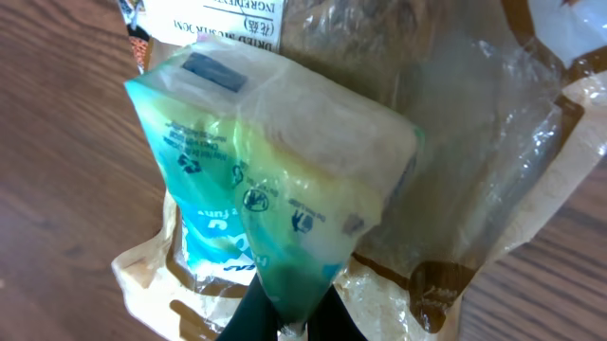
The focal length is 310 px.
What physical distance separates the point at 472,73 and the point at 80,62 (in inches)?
7.19

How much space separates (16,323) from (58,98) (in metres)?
0.30

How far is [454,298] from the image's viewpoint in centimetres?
10.3

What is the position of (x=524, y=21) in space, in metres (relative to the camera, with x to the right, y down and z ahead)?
(0.057, -0.037, 0.077)

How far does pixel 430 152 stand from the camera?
0.09 metres

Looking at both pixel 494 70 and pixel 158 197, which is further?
pixel 158 197

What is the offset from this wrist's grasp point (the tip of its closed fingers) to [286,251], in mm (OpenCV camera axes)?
(-3, -17, -27)

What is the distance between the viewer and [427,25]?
3.36 inches

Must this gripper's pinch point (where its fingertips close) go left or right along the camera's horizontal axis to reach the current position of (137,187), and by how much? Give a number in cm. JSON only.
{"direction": "left", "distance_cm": 9.0}

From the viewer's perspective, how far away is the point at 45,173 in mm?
209

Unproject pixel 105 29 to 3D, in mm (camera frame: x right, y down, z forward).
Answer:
(-93, -66, 145)

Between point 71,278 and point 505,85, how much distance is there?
30.0cm

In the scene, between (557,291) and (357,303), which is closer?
(557,291)

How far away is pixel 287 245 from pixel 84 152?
6.73 inches

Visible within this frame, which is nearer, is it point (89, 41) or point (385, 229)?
point (385, 229)

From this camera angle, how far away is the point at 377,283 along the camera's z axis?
0.364 ft

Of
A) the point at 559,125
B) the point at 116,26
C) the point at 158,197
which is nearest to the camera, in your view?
the point at 559,125

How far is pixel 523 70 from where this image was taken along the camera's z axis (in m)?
0.08

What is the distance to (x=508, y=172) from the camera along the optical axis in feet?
0.28

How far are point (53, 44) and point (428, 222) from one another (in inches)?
8.09

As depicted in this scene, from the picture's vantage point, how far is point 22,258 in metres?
0.27

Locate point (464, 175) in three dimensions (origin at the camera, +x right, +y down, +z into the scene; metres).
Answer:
(0.049, 0.002, 0.091)

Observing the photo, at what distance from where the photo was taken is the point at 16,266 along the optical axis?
28.2 cm

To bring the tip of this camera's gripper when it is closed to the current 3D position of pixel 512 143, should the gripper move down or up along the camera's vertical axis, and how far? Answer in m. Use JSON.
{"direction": "up", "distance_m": 0.042}

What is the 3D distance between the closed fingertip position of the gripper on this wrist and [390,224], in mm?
36

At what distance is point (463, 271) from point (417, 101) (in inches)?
2.25

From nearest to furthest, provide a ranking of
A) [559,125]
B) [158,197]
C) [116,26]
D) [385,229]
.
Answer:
[559,125]
[385,229]
[116,26]
[158,197]
